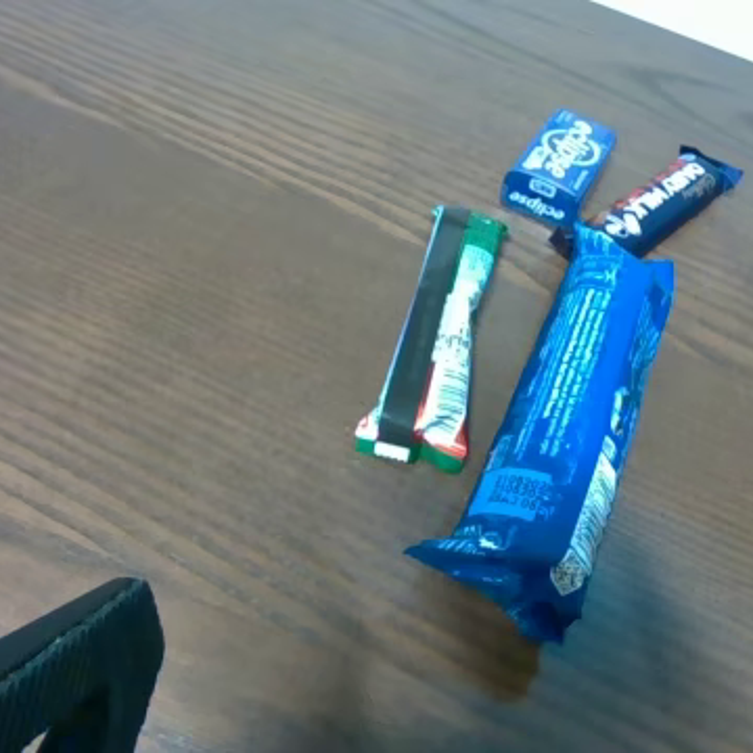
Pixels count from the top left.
With 0.13 m more along my pointing direction, would I still be short of the small blue packet at [555, 170]?
1) Yes
2) No
1
Does the end effector have to travel left to line up with the small blue packet at [555, 170]?
1) Yes
2) No
2
How far above or below the gripper's pointing line does the small blue packet at [555, 170] sit in the in-hand camera, in m?
0.016 m up.
